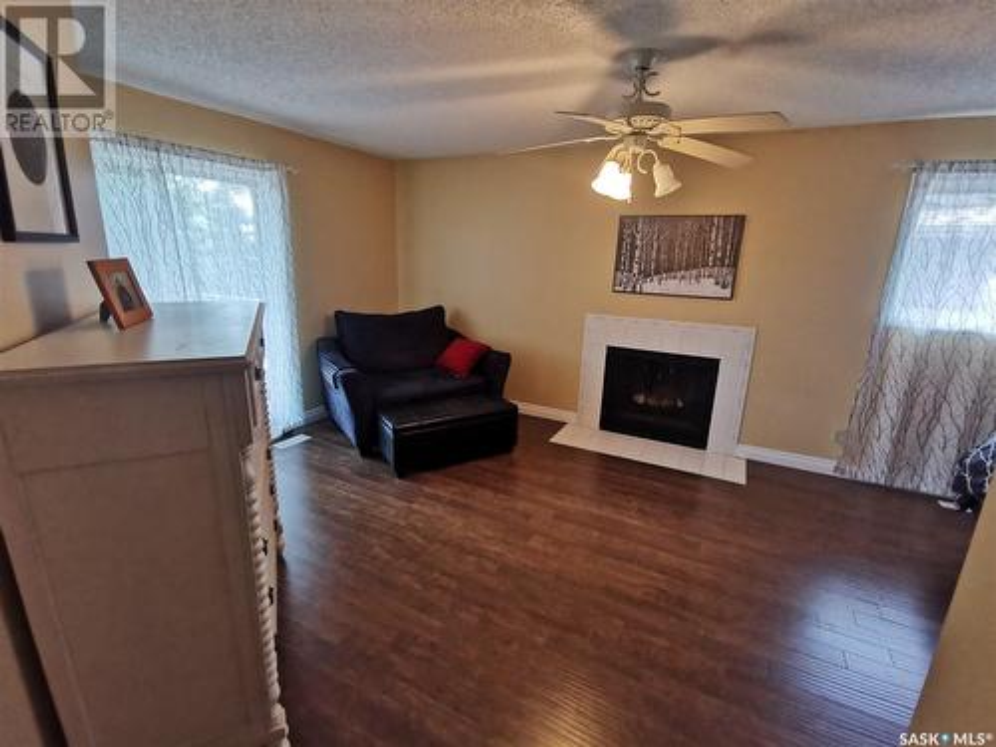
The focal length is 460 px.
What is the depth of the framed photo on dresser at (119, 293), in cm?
142.7
